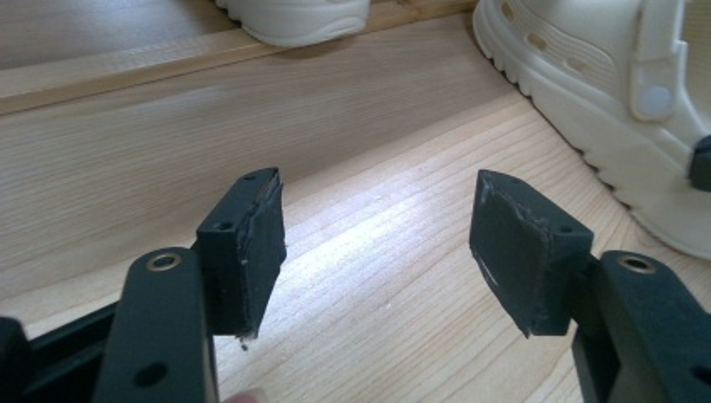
Using depth, how far is the spot at (x=470, y=182) from the spot at (x=545, y=286)? Tell me briefly.
About 142 millimetres.
What depth would a depth sensor at the camera report for the spot at (x=342, y=237)? Tell me briefly.
Approximately 177 millimetres.
Any idea how far the spot at (x=192, y=284) is from the spot at (x=188, y=229)? Tell me briefly.
Roughly 105 millimetres.
what is distance of the spot at (x=545, y=286) to the camera
Tell me briefly.
Looks like 79 millimetres.
Say the depth of the spot at (x=188, y=229). Answer in a sentence.
It's 162 millimetres away.
Tell me the distance from the camera to the spot at (x=671, y=242). Tell me briefly.
220 millimetres or so.
What is the direct line distance between the spot at (x=342, y=237) and the spot at (x=409, y=167)? Answer in a sentence.
It's about 64 millimetres.
